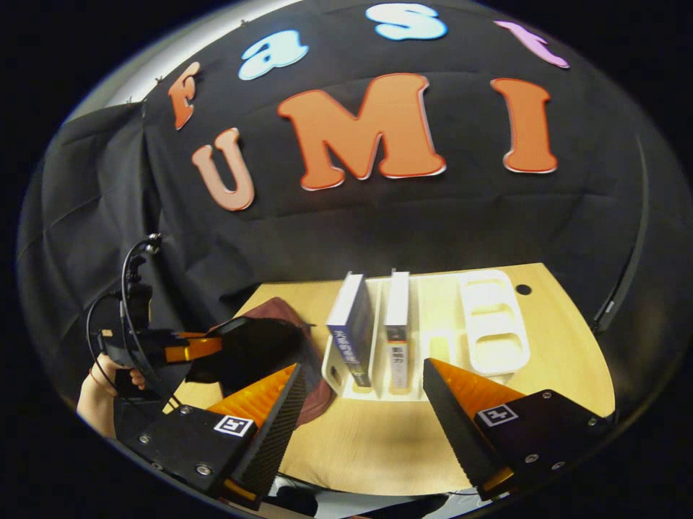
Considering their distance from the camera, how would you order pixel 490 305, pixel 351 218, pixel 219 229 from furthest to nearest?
pixel 219 229
pixel 351 218
pixel 490 305

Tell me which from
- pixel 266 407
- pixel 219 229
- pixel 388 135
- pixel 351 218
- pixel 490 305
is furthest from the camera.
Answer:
pixel 219 229

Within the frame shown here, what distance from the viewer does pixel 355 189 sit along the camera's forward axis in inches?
21.95

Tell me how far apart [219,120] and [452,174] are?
664 mm

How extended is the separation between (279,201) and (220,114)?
0.38m

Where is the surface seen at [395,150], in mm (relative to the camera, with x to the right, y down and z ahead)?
(109, -285, 468)

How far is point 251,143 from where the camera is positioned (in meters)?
0.52

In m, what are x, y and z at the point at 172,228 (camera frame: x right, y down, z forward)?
(-0.676, -0.141, 0.709)

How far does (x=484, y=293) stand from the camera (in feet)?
1.32

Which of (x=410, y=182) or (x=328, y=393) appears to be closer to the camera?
(x=328, y=393)

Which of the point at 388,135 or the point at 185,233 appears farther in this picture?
the point at 185,233

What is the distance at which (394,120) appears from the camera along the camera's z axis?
419 mm

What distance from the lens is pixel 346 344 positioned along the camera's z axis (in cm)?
34.7

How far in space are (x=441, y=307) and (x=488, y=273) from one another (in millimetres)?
138

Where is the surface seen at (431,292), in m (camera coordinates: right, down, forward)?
(0.183, 0.080, 0.473)

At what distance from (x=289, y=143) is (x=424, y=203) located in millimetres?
387

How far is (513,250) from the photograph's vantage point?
1.930 ft

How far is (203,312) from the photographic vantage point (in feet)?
2.87

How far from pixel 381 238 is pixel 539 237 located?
1.669 ft

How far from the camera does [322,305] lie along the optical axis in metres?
0.73

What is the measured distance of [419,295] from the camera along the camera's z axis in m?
0.49

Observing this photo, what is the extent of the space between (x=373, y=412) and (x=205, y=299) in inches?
32.44

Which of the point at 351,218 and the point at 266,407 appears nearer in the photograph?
the point at 266,407
